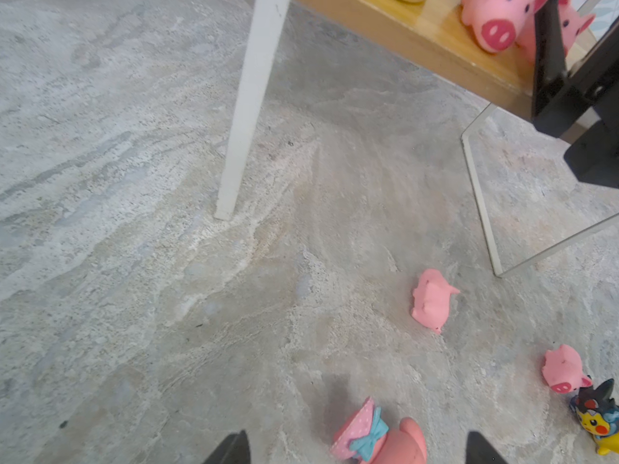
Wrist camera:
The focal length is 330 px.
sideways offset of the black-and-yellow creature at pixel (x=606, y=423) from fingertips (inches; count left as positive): -8.7
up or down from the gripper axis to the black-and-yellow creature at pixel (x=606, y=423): down
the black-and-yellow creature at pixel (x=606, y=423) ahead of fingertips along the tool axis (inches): 5.2
